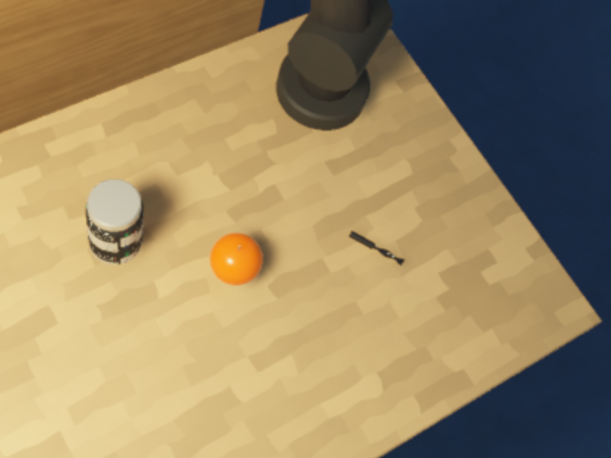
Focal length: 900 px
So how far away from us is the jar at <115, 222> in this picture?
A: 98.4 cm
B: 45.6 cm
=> A
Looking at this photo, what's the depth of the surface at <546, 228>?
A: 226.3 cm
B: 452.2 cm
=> A
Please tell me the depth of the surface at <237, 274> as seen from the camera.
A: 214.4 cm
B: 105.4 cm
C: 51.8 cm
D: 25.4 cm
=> B
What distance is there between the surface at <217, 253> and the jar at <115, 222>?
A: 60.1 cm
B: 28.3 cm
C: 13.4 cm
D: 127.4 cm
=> C
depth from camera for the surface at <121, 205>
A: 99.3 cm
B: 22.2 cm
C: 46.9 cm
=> A
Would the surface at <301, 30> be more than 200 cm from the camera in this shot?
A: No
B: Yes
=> A
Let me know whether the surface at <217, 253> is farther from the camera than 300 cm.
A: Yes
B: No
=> B
